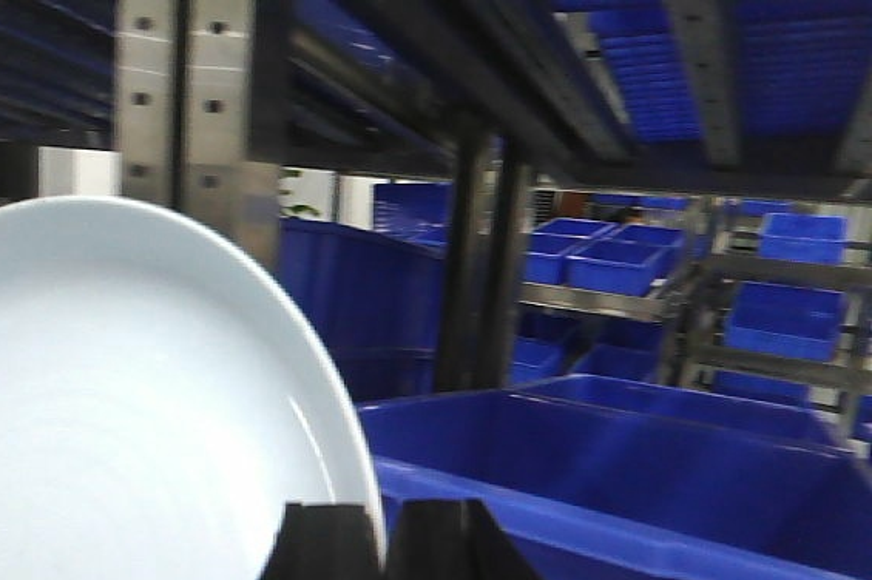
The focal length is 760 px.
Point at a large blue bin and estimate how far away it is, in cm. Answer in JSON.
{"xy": [366, 289], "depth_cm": 97.4}
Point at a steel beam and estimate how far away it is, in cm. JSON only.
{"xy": [703, 23], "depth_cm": 57.9}
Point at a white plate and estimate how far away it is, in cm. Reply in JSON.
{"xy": [111, 400], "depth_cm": 20.2}
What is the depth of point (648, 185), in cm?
105.2
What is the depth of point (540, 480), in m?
0.777
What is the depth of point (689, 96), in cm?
84.8
